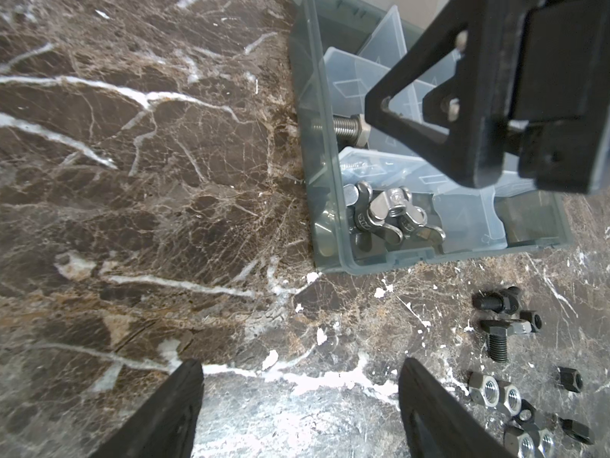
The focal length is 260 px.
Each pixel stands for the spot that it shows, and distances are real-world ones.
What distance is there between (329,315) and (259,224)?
0.264 ft

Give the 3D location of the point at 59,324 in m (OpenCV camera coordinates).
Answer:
(-0.121, 0.044, 0.123)

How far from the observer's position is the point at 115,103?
15.4 centimetres

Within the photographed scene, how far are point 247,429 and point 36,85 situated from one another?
21.8cm

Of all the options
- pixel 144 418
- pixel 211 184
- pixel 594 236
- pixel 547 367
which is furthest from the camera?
pixel 594 236

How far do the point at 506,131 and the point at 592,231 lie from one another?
52.8 cm

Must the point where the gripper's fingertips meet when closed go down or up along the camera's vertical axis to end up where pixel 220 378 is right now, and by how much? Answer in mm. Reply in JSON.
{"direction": "down", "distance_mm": 32}

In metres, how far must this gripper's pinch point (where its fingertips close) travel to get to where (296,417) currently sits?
0.093

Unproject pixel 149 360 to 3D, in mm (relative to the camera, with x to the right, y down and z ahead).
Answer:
(-84, 66, 136)

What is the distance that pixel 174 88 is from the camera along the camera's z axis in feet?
0.563

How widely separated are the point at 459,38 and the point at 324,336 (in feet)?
0.556

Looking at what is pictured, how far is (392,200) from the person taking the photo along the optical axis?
8.10 inches

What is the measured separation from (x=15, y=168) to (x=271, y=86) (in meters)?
0.166

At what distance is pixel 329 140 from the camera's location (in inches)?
6.36

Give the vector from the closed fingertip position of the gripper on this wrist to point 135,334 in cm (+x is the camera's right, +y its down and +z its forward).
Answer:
(-8.9, 0.3, 4.0)

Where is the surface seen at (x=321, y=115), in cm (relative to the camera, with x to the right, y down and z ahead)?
(1.1, -6.9, 16.6)

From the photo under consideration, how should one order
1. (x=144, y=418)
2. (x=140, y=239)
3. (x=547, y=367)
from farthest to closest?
(x=547, y=367)
(x=140, y=239)
(x=144, y=418)

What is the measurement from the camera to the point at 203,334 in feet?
0.492

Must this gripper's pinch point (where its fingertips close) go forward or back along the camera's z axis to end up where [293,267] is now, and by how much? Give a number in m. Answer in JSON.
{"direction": "forward", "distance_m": 0.089}

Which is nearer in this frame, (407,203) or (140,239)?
(140,239)

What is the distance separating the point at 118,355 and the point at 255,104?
0.176 metres

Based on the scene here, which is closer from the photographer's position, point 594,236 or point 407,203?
point 407,203

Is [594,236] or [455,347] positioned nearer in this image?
[455,347]

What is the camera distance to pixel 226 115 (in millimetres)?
185

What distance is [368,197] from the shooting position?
20.6 cm

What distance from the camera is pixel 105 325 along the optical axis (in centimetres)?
13.1

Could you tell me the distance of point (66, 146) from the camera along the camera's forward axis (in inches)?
5.45
